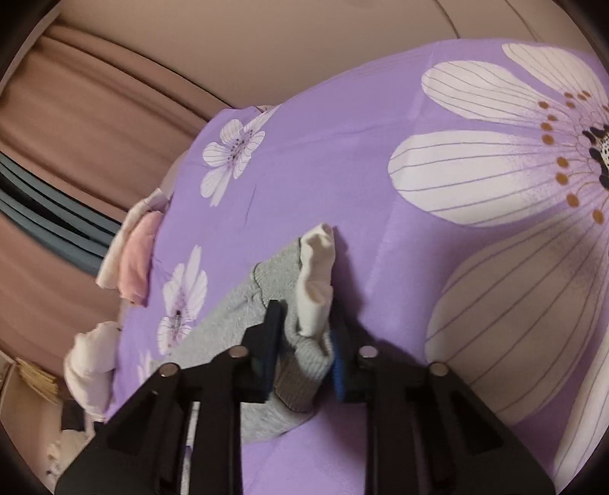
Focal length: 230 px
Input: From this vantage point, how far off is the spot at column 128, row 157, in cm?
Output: approx. 95.0 centimetres
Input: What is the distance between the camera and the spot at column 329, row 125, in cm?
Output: approx. 22.0 centimetres
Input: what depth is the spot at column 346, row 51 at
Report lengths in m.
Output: approx. 0.506 metres
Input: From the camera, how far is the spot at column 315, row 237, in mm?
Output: approx. 132 millimetres
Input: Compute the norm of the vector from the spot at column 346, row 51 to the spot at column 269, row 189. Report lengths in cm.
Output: approx. 60.7 centimetres
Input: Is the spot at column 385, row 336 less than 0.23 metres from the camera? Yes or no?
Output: yes
